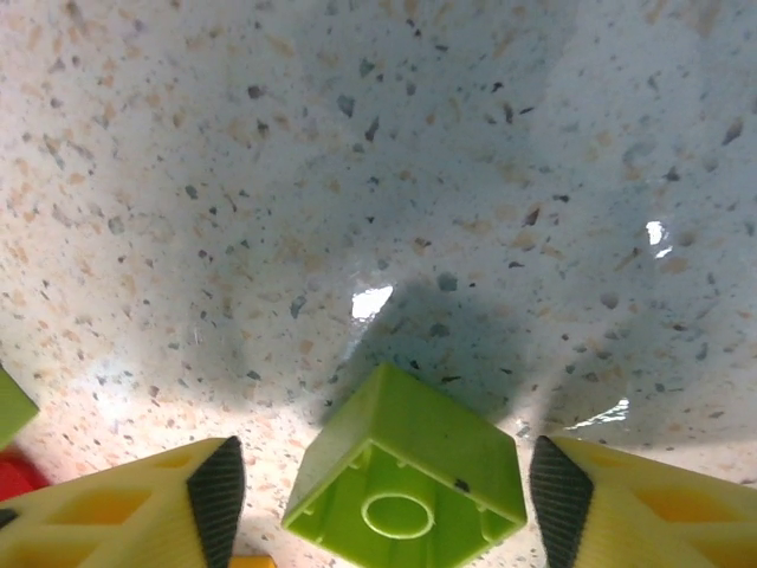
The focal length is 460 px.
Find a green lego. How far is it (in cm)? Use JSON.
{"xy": [408, 482], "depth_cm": 8.3}
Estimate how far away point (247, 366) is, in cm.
9.8
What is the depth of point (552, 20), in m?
0.06
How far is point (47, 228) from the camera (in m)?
0.09
